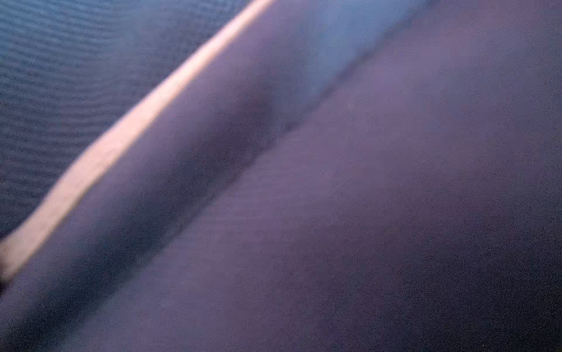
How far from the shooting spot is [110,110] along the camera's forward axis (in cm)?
6.2

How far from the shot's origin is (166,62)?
6.3 cm

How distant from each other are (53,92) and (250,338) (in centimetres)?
9.1

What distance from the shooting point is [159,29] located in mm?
64

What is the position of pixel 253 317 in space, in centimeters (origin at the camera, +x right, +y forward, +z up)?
(-0.7, 5.8, -4.0)

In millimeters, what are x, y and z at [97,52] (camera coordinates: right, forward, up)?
(-58, 64, 36)

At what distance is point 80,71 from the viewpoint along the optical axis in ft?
0.20

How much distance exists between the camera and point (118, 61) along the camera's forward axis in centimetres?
6.3

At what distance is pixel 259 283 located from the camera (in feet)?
0.20

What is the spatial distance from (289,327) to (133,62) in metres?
0.09

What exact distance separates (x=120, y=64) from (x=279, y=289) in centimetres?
8.2

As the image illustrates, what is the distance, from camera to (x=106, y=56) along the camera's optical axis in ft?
0.21

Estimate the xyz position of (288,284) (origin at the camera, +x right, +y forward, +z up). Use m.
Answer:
(0.004, 0.060, -0.032)

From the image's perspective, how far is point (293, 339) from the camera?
5.8 centimetres
